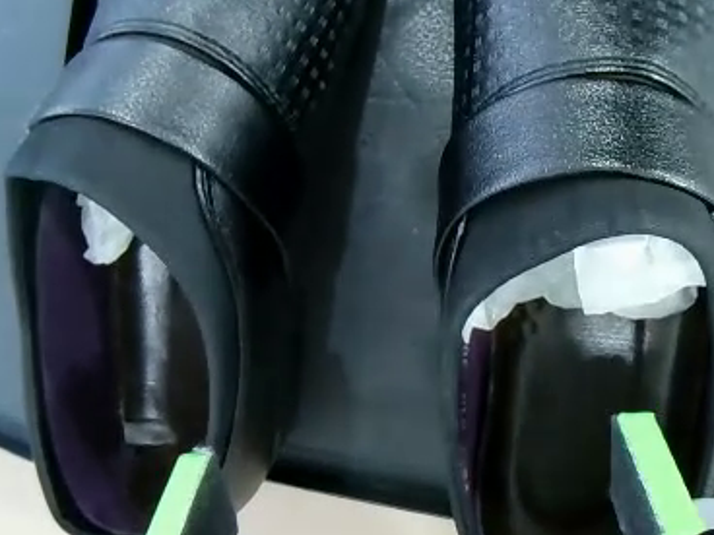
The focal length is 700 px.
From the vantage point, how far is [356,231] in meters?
0.236

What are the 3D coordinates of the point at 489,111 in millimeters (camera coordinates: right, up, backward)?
(27, 32, -140)

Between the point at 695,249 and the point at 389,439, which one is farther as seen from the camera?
the point at 389,439

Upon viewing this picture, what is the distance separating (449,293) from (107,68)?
3.59 inches

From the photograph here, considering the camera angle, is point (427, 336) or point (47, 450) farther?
point (427, 336)

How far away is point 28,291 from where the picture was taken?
179mm

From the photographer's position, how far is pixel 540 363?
0.184 meters

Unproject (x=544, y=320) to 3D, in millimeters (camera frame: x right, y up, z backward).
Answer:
(50, -15, -185)

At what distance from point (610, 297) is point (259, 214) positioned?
3.21 inches

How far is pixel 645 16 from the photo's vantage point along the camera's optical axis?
13.7 centimetres

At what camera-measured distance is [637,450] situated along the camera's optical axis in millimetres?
120

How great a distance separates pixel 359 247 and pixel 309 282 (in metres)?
0.023

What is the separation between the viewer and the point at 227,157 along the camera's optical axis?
15.2 cm

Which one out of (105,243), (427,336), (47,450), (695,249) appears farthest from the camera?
(427,336)

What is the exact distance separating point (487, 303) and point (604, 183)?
0.037m

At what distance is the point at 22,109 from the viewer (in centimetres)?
25.1

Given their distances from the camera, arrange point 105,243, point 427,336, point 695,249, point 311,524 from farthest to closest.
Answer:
point 311,524
point 427,336
point 105,243
point 695,249

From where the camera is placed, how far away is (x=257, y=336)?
0.557 feet

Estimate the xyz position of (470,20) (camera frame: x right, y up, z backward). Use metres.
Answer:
(0.027, 0.059, -0.159)

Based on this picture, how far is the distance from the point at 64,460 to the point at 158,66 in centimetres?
11.6

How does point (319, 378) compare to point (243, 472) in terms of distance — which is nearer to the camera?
point (243, 472)

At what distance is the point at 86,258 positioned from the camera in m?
0.209

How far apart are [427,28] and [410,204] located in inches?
2.26
